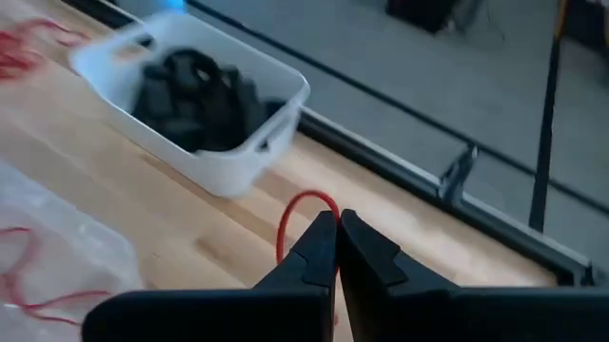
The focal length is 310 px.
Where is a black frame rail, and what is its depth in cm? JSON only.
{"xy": [574, 269], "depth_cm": 31.5}
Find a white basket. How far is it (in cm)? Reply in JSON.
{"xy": [225, 171], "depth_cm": 27.3}
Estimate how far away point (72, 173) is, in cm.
30.3
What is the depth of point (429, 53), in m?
2.310
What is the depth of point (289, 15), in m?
2.306
